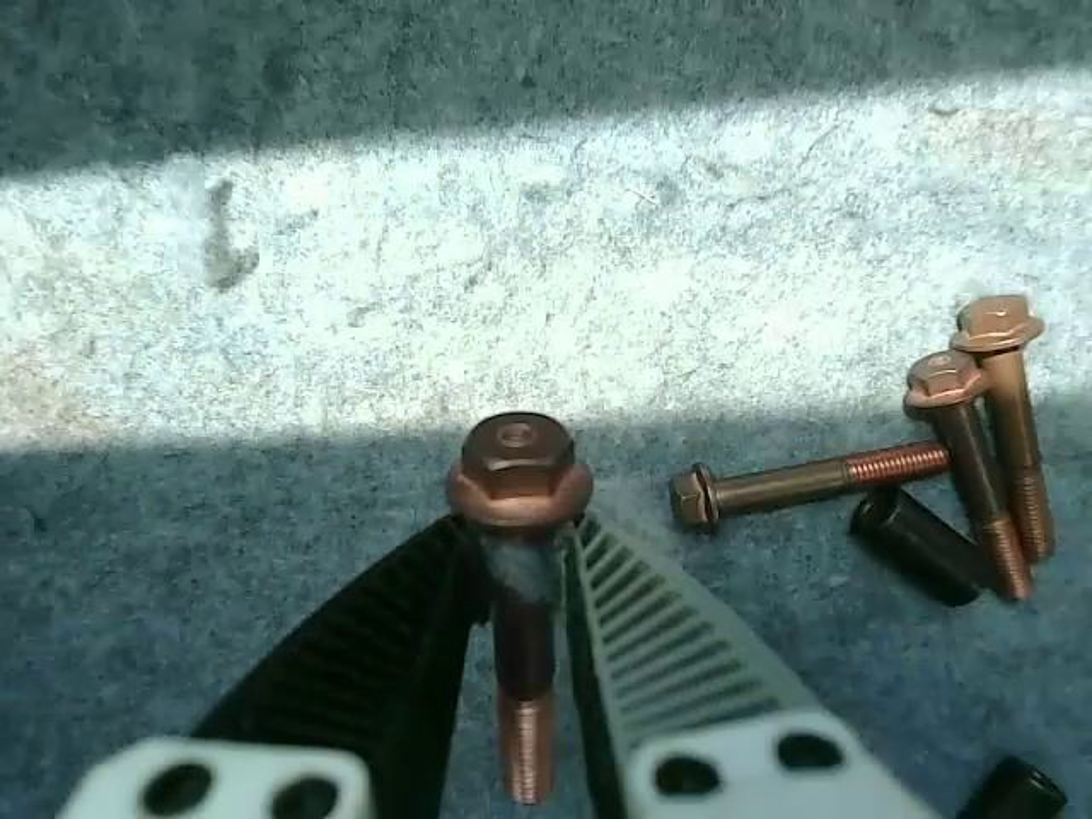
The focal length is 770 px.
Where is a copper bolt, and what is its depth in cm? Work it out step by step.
Location: (703, 499)
Edge pixels: (673, 502), (927, 476)
Size in pixels = √((927 − 673)² + (502 − 476)²) = 255 px
True size ≈ 6.8 cm
Distance from the camera = focal length × true size / size in pixels = 770 × 6.8 / 255 = 20.5 cm
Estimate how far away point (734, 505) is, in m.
0.20
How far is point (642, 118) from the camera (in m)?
0.19
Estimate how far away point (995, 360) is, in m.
0.19
